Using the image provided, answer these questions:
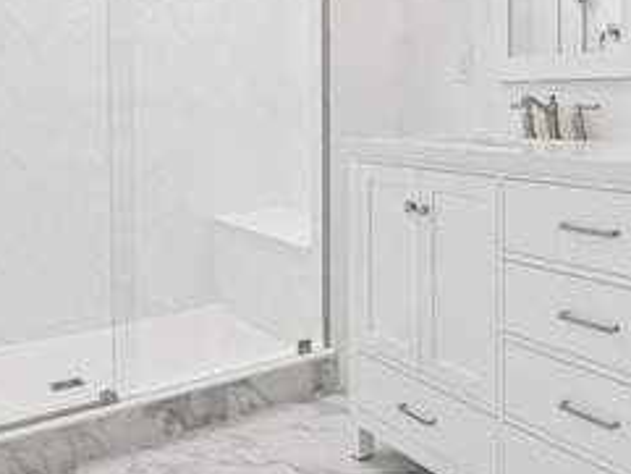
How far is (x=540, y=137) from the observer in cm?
227

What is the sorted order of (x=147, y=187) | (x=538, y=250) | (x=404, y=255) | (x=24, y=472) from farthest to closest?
1. (x=147, y=187)
2. (x=24, y=472)
3. (x=404, y=255)
4. (x=538, y=250)

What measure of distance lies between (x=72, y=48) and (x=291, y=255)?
997mm

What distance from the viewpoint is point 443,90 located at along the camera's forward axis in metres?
2.74

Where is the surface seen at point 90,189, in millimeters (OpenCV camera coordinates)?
(-705, -171, 2847)

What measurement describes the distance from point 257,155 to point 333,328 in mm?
681

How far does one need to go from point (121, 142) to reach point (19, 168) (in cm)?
32

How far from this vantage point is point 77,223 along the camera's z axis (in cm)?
288

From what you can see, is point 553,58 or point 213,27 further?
point 213,27

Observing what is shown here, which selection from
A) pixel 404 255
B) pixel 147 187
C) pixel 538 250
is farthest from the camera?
pixel 147 187

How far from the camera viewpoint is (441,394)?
1.95m

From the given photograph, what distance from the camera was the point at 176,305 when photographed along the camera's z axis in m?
2.94

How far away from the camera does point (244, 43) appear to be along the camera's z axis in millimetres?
2941

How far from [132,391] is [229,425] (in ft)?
1.00

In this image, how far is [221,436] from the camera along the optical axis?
264 centimetres

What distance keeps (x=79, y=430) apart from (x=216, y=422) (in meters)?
0.40

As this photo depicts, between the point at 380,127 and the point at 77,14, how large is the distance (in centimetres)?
106

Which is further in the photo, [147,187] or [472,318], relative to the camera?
[147,187]

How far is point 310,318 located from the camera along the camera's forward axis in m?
2.97

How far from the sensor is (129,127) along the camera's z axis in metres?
2.83

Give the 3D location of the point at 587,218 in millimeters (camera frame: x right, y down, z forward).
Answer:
(514, -31, 1470)

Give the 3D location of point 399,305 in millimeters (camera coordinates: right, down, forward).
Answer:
(221, 168, 2087)

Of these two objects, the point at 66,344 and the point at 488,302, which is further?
the point at 66,344
